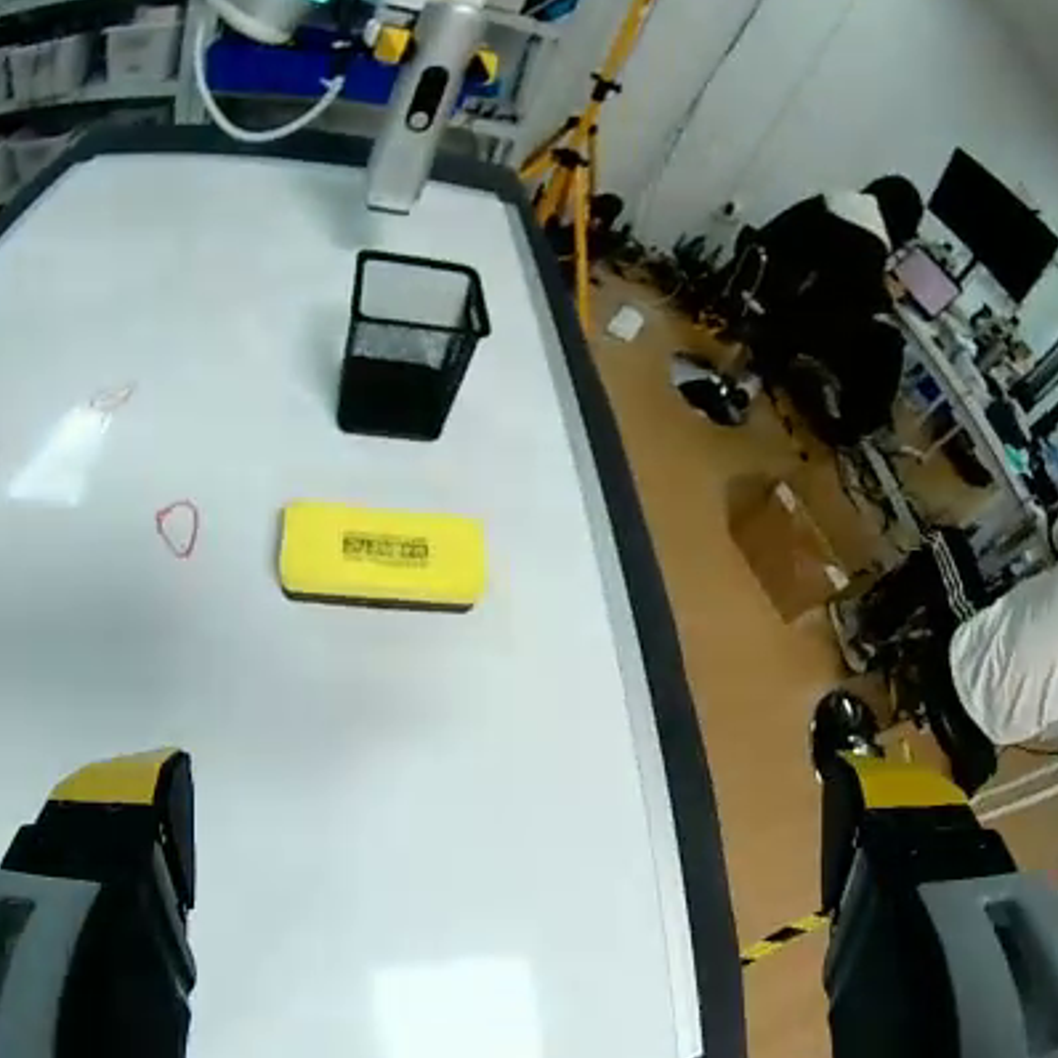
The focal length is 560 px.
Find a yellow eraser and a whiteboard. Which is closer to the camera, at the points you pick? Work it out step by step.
Yellow eraser: pixel (349, 554), depth ≈ 28.1 cm
Whiteboard: pixel (437, 934), depth ≈ 21.1 cm
Comparison: 21.1 < 28.1
Closer: whiteboard
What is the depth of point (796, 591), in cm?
145.2
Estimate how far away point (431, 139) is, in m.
0.350
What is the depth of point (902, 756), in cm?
139.9
